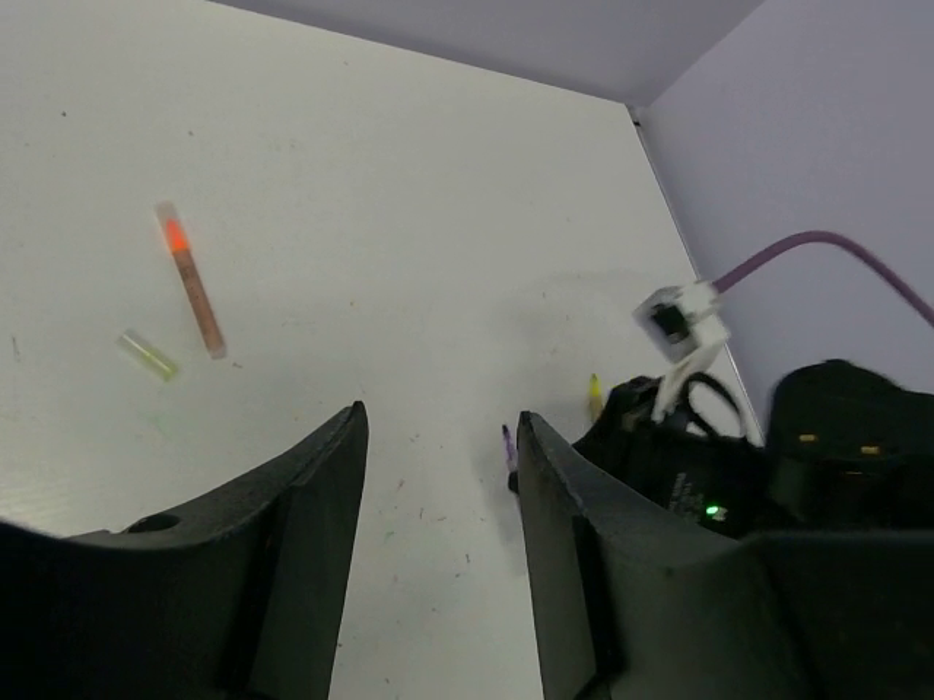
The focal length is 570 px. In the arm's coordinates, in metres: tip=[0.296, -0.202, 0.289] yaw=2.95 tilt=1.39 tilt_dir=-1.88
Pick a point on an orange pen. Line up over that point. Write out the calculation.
Orange pen: pixel (167, 215)
Where the gripper would land: (222, 548)
Offset right in the picture ≈ -0.085 m
Offset up in the picture ≈ 0.225 m
Picture right, in the arm's axes = (cos(yaw), sin(yaw)) = (cos(2.95), sin(2.95)) = (-0.982, 0.190)
Picture up, in the arm's axes = (-sin(yaw), cos(yaw)) = (-0.190, -0.982)
Move = offset right × picture right + offset up × picture up = -0.085 × (-0.982, 0.190) + 0.225 × (-0.190, -0.982) = (0.041, -0.237) m
New position = tip + move = (0.296, -0.202) + (0.041, -0.237) = (0.337, -0.439) m
Length of the move = √(0.041² + (-0.237)²) = 0.241 m
Lined up already (within 0.02 m)? 0.241 ≥ 0.02, so no
